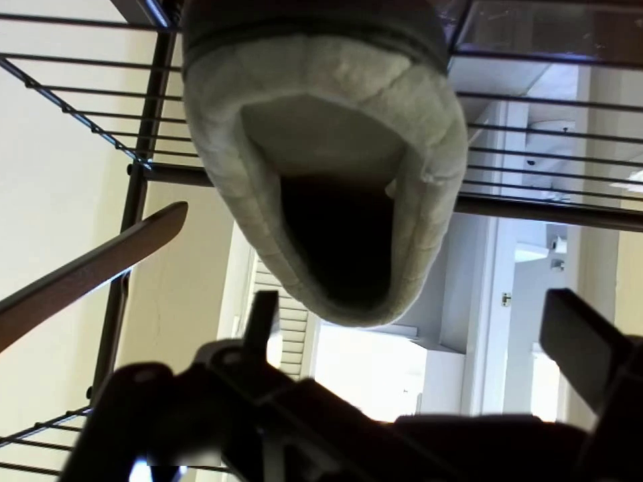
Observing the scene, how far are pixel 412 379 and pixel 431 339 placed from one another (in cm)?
42.5

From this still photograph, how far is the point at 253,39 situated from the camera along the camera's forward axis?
0.112m

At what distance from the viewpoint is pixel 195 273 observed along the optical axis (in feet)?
3.726

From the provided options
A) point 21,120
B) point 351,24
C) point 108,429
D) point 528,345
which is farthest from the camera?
point 528,345

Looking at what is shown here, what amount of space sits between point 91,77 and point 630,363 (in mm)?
942

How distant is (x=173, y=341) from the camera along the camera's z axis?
3.663 feet

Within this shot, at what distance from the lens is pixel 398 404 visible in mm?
2404

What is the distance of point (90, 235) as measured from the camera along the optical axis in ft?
3.046

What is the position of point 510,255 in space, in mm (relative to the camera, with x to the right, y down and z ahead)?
(819, 63, 2128)

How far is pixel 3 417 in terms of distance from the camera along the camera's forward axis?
29.42 inches

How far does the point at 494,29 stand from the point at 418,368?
228.4cm

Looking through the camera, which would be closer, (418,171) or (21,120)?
(418,171)

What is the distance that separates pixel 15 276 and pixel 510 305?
6.165 feet

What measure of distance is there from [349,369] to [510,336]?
79.0 cm

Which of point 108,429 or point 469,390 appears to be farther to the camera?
point 469,390

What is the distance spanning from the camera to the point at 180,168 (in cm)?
37.6

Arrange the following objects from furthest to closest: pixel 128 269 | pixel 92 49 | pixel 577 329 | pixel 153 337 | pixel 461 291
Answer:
pixel 461 291 → pixel 153 337 → pixel 92 49 → pixel 128 269 → pixel 577 329

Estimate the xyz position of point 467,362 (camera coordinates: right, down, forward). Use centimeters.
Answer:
(65.3, 54.4, 219.1)

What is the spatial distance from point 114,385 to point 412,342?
8.069 ft

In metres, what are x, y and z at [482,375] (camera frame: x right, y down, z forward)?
(0.677, 0.565, 2.062)

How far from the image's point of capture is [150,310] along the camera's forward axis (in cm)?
112.7

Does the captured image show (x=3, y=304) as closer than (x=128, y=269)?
Yes

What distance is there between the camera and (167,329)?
3.677 ft
